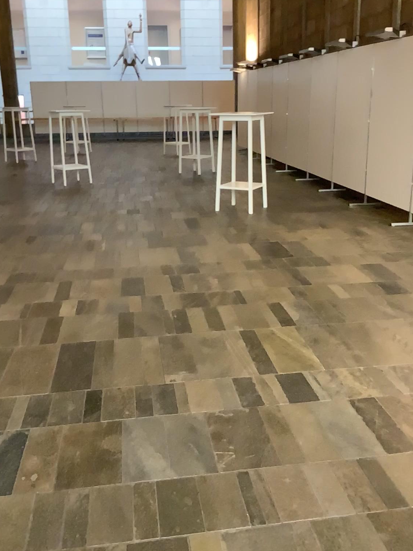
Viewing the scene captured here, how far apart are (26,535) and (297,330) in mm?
2044

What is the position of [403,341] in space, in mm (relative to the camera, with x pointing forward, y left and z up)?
(3369, -1146, -383)

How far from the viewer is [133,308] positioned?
393 centimetres

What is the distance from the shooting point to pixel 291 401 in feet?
8.96

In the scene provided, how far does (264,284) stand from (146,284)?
891 millimetres

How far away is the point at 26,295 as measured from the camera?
426 cm

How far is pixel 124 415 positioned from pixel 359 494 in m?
1.09

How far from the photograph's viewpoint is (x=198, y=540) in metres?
1.89

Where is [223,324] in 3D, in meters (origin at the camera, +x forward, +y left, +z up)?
(3.64, -0.11, -0.31)

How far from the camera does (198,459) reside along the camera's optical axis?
233 cm

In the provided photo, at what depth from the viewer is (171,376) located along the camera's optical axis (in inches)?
118

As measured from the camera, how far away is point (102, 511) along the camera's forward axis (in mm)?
2041

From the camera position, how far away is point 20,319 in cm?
380

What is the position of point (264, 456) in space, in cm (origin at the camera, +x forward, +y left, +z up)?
(233, -23, -72)

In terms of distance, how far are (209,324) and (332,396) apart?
3.55ft

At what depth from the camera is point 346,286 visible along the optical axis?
4294mm
